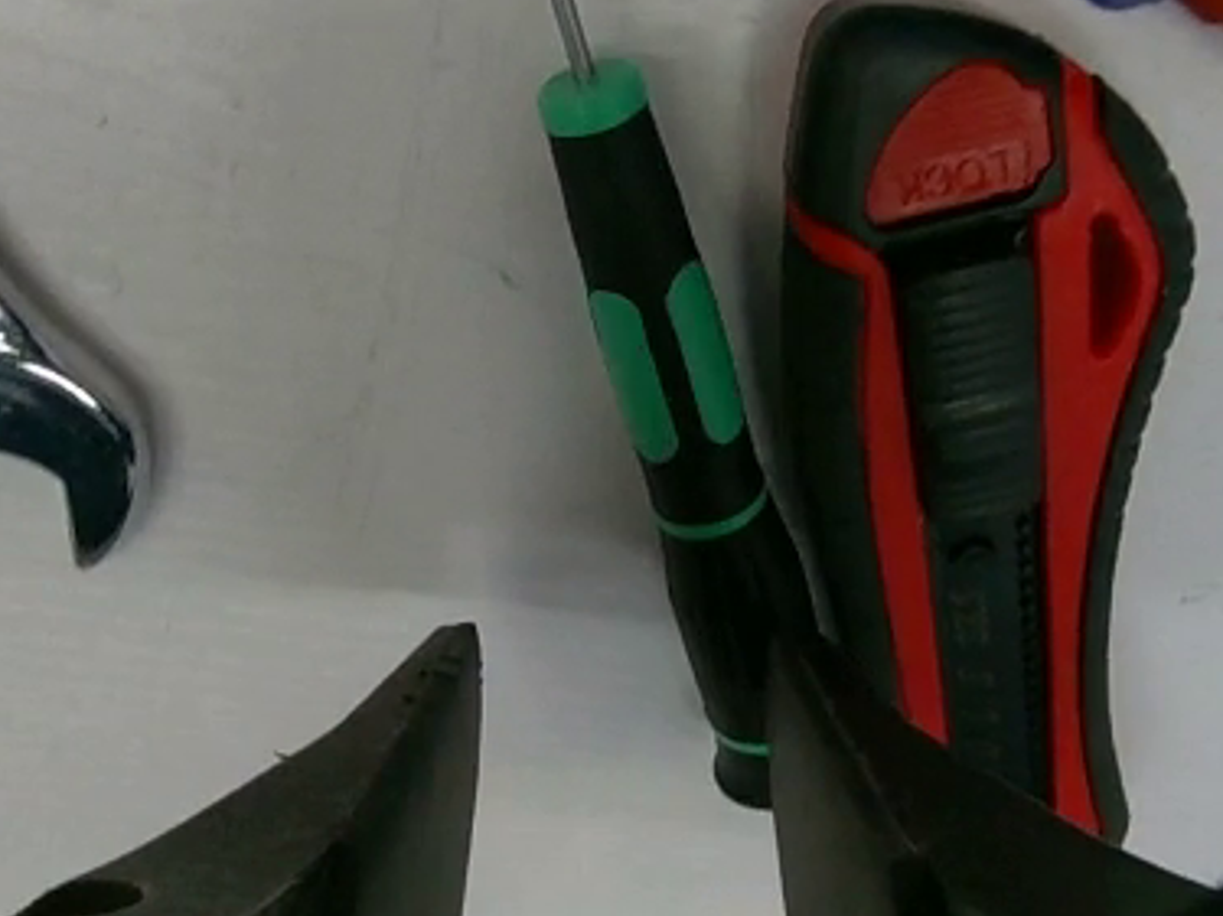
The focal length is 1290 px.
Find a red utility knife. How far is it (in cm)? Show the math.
Location: (976, 415)
Opposite edges: (778, 393), (1140, 437)
Apparent size = √((1140 − 778)² + (437 − 393)²) = 365 px
True size ≈ 3.8 cm
Depth = focal length × true size / apparent size = 1290 × 3.8 / 365 = 13.4 cm
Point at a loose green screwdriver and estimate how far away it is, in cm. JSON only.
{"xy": [670, 369], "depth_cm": 12.9}
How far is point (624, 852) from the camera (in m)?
0.192
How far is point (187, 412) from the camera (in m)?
0.139
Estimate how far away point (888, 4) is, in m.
0.112
